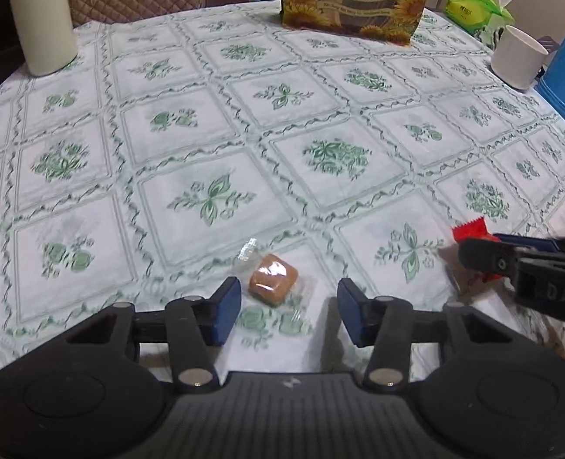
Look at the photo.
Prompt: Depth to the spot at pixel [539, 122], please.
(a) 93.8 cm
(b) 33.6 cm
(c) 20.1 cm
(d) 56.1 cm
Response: b

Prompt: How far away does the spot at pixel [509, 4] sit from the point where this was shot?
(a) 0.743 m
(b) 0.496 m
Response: a

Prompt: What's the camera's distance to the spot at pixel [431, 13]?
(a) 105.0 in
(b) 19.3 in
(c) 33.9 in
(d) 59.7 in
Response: b

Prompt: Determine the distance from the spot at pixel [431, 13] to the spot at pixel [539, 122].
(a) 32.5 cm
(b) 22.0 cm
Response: a

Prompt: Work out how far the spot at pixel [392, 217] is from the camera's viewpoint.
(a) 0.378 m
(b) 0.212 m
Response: b

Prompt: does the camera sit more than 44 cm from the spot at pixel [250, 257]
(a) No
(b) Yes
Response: a

